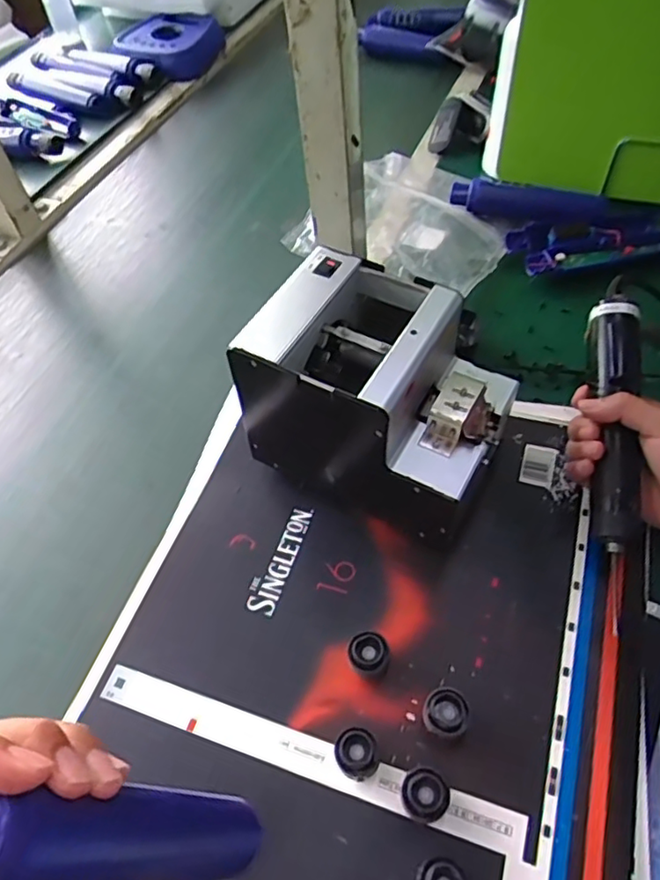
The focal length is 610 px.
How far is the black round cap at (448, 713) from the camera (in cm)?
40.4
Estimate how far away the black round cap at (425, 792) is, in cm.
37.4
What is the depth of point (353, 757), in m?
0.382
